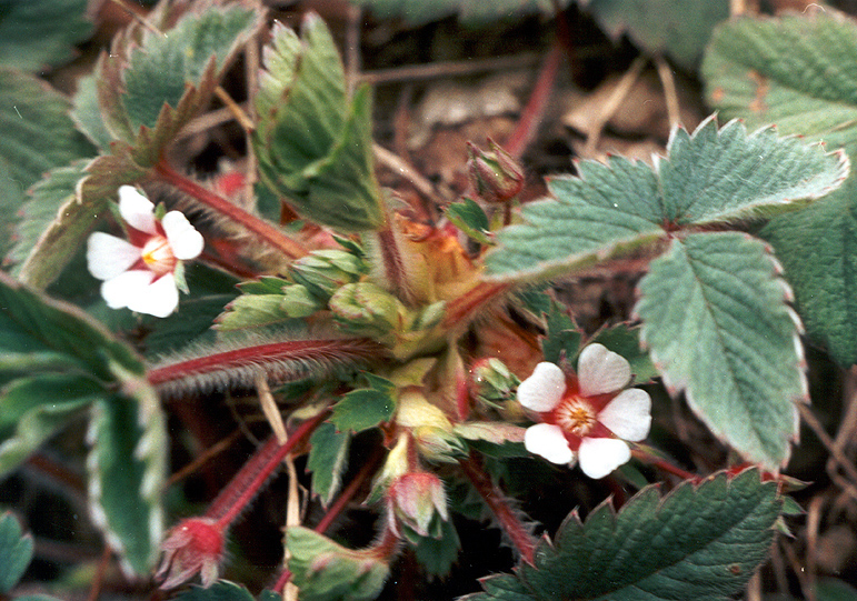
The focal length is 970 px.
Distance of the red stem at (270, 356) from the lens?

92 mm

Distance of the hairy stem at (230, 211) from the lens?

104 mm

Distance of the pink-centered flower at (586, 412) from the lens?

94 mm

